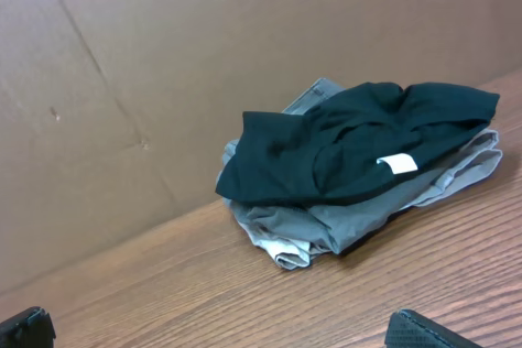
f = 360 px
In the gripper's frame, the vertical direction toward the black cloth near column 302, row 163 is down.
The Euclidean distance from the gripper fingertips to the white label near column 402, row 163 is 32.9 cm.
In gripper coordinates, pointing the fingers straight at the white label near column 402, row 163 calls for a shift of 18.3 cm right and 4.7 cm down.
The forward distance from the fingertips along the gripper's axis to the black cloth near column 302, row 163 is 29.5 cm.
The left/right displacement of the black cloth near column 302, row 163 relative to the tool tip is 8.7 cm right.
